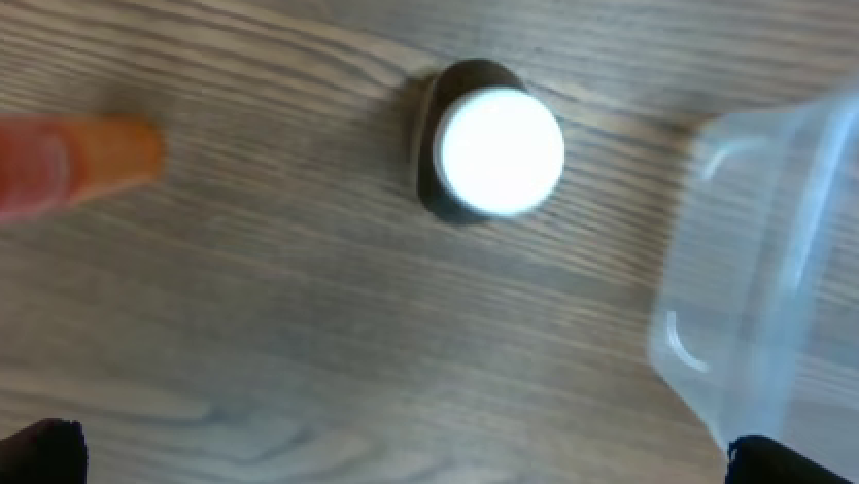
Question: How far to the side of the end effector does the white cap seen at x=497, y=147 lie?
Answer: 2.3 centimetres right

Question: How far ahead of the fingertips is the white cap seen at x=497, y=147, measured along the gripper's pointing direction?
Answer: 7.7 centimetres

